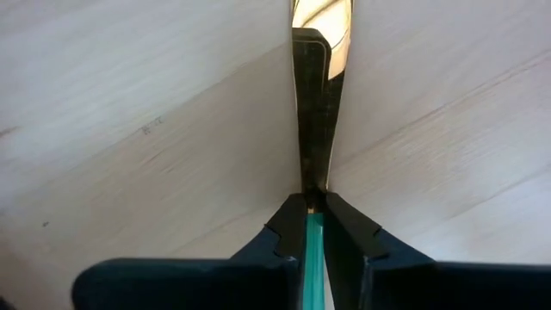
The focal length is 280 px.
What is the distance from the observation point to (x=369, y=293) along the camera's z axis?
0.053 metres

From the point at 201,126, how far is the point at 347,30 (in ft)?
0.181

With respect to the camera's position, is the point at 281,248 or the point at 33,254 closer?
the point at 281,248

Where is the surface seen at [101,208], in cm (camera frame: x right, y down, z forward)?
(-6.4, 1.9, 10.1)

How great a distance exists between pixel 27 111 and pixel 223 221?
73mm

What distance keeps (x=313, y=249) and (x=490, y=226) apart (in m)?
0.078

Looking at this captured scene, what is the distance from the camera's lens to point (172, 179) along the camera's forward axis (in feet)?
0.326

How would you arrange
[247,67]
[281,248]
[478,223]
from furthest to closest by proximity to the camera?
[478,223], [247,67], [281,248]

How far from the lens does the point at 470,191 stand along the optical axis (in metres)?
0.109

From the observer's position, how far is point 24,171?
0.094 m

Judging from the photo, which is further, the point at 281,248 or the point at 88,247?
the point at 88,247

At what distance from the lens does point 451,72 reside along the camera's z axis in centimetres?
9.3

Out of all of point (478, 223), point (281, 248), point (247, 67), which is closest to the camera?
point (281, 248)

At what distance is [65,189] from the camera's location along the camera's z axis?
0.318 ft

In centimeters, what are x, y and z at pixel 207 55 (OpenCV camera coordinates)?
(-2.2, -3.2, 8.7)

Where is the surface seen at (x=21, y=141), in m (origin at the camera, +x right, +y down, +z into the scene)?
(-0.084, -0.005, 0.091)

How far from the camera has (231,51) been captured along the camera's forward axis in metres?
0.087

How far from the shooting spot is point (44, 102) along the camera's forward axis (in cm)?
8.8

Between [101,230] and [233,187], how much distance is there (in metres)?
0.052

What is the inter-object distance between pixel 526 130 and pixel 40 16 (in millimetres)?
166

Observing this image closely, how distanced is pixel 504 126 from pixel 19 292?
0.197 metres

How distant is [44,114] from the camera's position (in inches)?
3.52
